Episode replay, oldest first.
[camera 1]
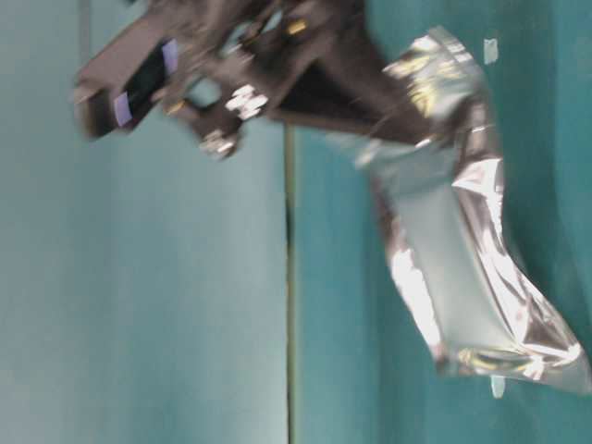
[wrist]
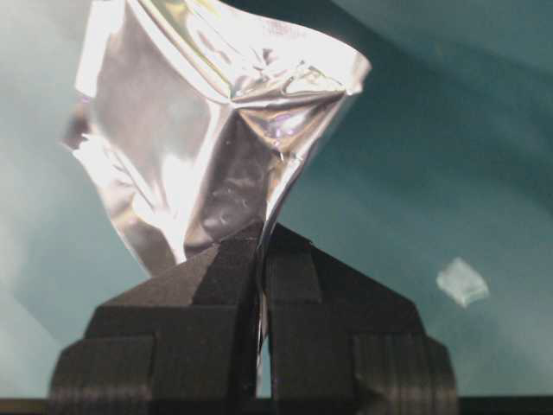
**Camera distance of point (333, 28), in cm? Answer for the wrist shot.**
18.5

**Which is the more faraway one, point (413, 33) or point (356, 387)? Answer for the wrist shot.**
point (413, 33)

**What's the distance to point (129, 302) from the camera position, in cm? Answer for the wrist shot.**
9.3

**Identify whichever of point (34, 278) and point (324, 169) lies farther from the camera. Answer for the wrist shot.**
point (34, 278)

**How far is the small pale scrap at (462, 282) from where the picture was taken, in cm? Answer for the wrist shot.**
18.4

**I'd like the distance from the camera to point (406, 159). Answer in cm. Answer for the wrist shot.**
18.3

